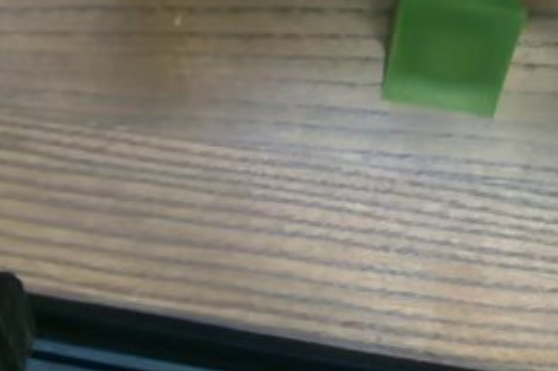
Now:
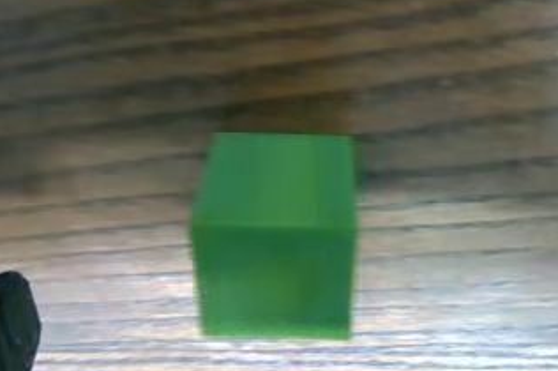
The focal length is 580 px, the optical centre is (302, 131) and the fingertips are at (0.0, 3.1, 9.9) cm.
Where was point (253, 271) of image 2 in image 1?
[440, 42]
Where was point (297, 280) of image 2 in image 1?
[470, 55]
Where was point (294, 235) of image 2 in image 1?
[475, 16]
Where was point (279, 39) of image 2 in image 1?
out of view
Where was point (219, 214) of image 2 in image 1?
out of view
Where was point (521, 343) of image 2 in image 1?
out of view
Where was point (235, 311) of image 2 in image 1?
[419, 73]
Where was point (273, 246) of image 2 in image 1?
[460, 22]
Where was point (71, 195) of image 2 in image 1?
[277, 0]
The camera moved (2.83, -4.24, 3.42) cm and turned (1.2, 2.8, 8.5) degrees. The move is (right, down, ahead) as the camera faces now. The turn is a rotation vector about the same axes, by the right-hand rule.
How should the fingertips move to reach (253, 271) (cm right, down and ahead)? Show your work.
Match in image 1: (440, 42)
Lens distortion: small
Without the rotation = (440, 42) rotated by (-1.2, -2.8, -8.5) degrees = (397, 38)
Disparity in y = 38 - 271 = -233 px
Pixels from centre = 38 - 131 = -93 px
Depth = (focal length * move down - pixels from centre * move ahead) / disparity = (580 * (-4.24) - (-93) * 3.42) / (-233) = (-2459.2 - (-318.06)) / (-233) = -2141.14 / (-233) = 9.2 cm
Right of the camera = (x - centre x) * depth / focal length = (253 - 302) * 9.2 / 580 = -0.8 cm
Down from the camera = (y - centre y) * depth / focal length = (271 - 131) * 9.2 / 580 = 2.2 cm
From the fingertips = (right, down, depth) - fingertips = (-0.8, 2.2, 9.2) - (0.0, 3.1, 9.9) = (-0.8, -0.9, -0.7) cm
Would the fingertips close on that exact spot? maybe
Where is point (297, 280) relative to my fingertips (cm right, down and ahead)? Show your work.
Match in image 1: (470, 55)
Lens distortion: small
Without the rotation = (470, 55) rotated by (-1.2, -2.8, -8.5) degrees = (427, 47)
Disparity in y = 47 - 280 = -233 px
Pixels from centre = 47 - 131 = -84 px
Depth = (focal length * move down - pixels from centre * move ahead) / disparity = (580 * (-4.24) - (-84) * 3.42) / (-233) = (-2459.2 - (-287.28)) / (-233) = -2171.92 / (-233) = 9.3 cm
Right of the camera = (x - centre x) * depth / focal length = (297 - 302) * 9.3 / 580 = -0.1 cm
Down from the camera = (y - centre y) * depth / focal length = (280 - 131) * 9.3 / 580 = 2.4 cm
From the fingertips = (right, down, depth) - fingertips = (-0.1, 2.4, 9.3) - (0.0, 3.1, 9.9) = (-0.1, -0.7, -0.6) cm
Would the fingertips close on that exact spot? yes
